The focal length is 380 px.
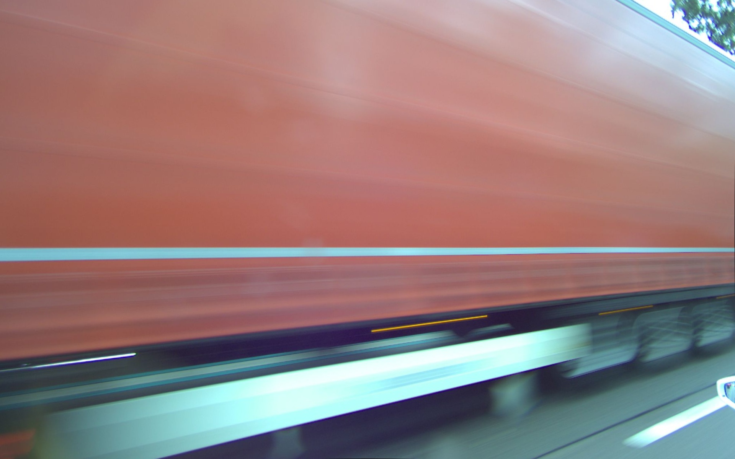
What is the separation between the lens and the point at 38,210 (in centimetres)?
160

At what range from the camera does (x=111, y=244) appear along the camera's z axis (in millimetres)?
1646

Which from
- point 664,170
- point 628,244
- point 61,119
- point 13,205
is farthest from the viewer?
point 664,170

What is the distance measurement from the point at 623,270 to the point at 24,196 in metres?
4.71

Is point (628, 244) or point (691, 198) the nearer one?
point (628, 244)

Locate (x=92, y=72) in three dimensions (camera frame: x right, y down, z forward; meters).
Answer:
(-1.26, -0.70, 1.72)

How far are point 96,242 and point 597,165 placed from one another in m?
4.03

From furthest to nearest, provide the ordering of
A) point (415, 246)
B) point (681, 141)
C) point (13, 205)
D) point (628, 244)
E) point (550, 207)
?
point (681, 141), point (628, 244), point (550, 207), point (415, 246), point (13, 205)

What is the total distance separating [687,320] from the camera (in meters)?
4.80

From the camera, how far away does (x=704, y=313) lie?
4.94 meters

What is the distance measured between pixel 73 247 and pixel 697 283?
588 cm

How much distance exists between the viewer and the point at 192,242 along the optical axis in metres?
1.85

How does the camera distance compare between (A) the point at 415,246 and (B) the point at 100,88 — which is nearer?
(B) the point at 100,88

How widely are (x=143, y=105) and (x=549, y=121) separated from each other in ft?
10.2

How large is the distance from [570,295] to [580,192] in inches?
37.3

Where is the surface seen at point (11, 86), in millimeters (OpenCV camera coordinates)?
(-1507, -588, 1584)

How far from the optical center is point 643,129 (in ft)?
13.7

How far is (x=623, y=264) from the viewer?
3.91 metres

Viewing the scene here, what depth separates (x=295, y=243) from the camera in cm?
211

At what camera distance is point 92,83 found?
1.71 metres

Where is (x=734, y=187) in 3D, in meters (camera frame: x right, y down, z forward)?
(5.24, -0.62, 5.42)

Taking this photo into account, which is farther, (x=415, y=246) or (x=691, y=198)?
(x=691, y=198)

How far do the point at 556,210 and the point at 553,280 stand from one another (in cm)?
59
